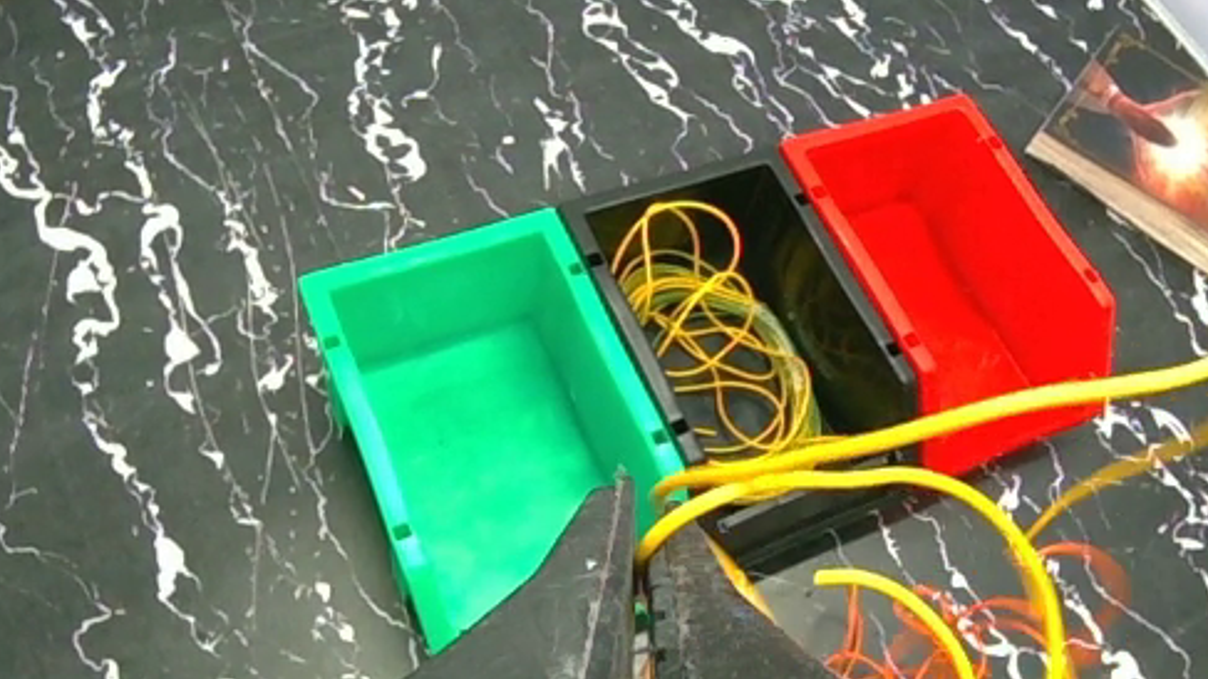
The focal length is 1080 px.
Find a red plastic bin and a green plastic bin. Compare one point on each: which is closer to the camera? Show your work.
Red plastic bin: at (985, 288), depth ≈ 59.7 cm
Green plastic bin: at (487, 390), depth ≈ 53.4 cm
Comparison: 53.4 < 59.7
Answer: green plastic bin
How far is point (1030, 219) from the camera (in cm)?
55.1
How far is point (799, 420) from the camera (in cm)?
54.1
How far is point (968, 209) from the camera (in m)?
0.592
